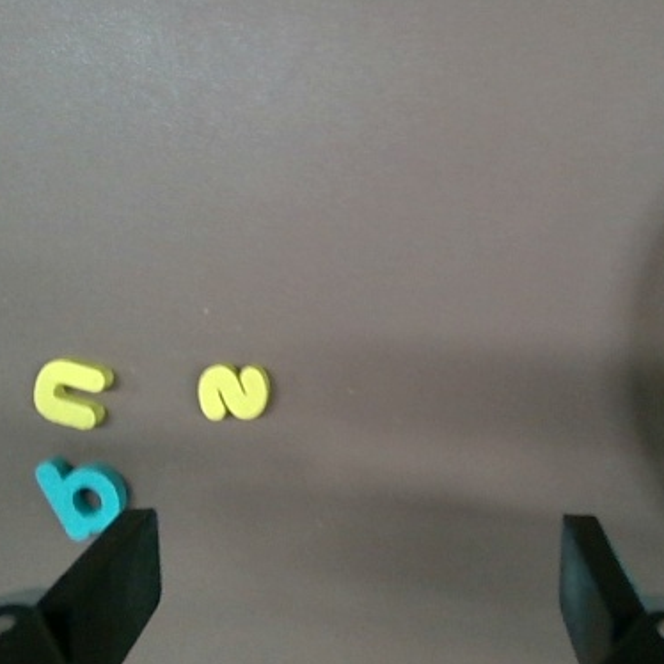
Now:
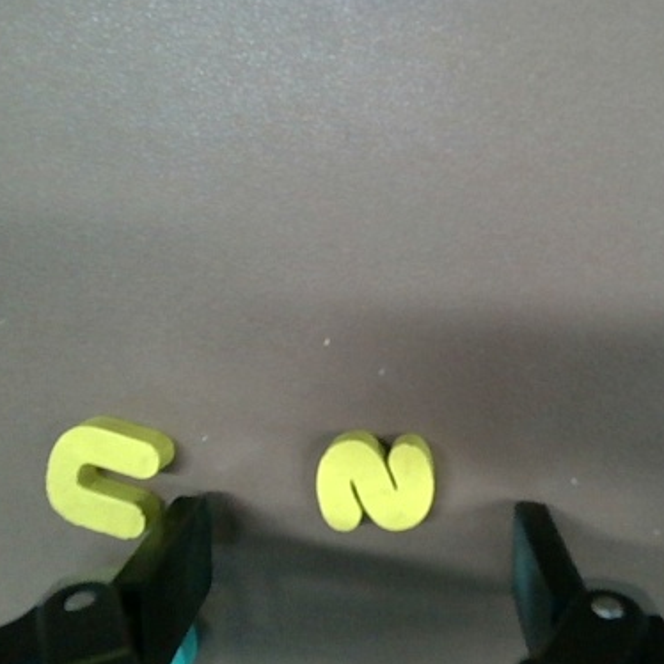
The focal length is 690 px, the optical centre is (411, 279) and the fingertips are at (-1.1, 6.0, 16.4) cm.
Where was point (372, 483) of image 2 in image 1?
[231, 391]
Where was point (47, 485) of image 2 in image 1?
[34, 398]
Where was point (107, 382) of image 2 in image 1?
[72, 335]
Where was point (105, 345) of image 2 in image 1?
[70, 313]
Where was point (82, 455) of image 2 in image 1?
[56, 378]
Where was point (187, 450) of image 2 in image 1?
[121, 374]
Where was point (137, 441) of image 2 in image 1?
[91, 369]
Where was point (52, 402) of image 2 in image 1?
[37, 347]
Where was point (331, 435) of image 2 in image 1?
[206, 364]
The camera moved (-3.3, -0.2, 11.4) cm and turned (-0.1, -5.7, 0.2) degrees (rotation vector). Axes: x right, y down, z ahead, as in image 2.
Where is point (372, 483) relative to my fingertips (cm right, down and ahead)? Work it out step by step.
Same point in image 1: (231, 391)
Lens distortion: small
With the camera's turn undone = (231, 391) rotated by (0.1, 5.7, -0.2) degrees = (303, 388)
Parallax in y = 388 − 483 = -95 px
Pixels from centre = 388 − 279 = 109 px
Depth = (focal length × move down − pixels from centre × move ahead) / parallax = (690 × (-0.2) − 109 × 11.4) / (-95) = (-138 − 1242.6) / (-95) = -1380.6 / (-95) = 14.5 cm
Right of the camera = (x − centre x) × depth / focal length = (372 − 411) × 14.5 / 690 = -0.8 cm
Down from the camera = (y − centre y) × depth / focal length = (483 − 279) × 14.5 / 690 = 4.3 cm
From the fingertips = (right, down, depth) − fingertips = (-0.8, 4.3, 14.5) − (-1.1, 6.0, 16.4) = (0.3, -1.7, -1.9) cm
Between the fingers? no
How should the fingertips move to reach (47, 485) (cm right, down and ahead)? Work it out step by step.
Same point in image 1: (34, 398)
Lens distortion: small
With the camera's turn undone = (34, 398) rotated by (0.1, 5.7, -0.2) degrees = (119, 392)
Parallax in y = 392 − 485 = -93 px
Pixels from centre = 392 − 279 = 113 px
Depth = (focal length × move down − pixels from centre × move ahead) / parallax = (690 × (-0.2) − 113 × 11.4) / (-93) = (-138 − 1288.2) / (-93) = -1426.2 / (-93) = 15.3 cm
Right of the camera = (x − centre x) × depth / focal length = (47 − 411) × 15.3 / 690 = -8.1 cm
Down from the camera = (y − centre y) × depth / focal length = (485 − 279) × 15.3 / 690 = 4.6 cm
From the fingertips = (right, down, depth) − fingertips = (-8.1, 4.6, 15.3) − (-1.1, 6.0, 16.4) = (-7.0, -1.4, -1.1) cm
Between the fingers? no
